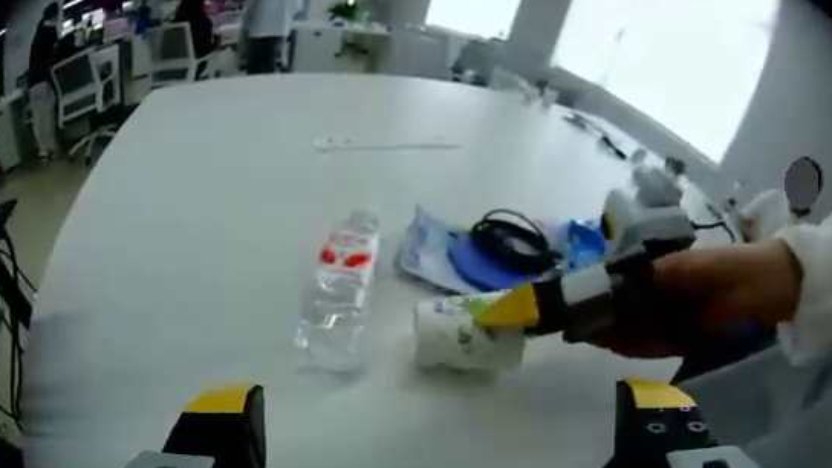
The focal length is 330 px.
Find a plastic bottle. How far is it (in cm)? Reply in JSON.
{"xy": [332, 305], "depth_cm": 23.3}
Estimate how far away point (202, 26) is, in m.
1.590
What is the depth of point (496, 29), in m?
2.987
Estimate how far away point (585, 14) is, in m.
2.053
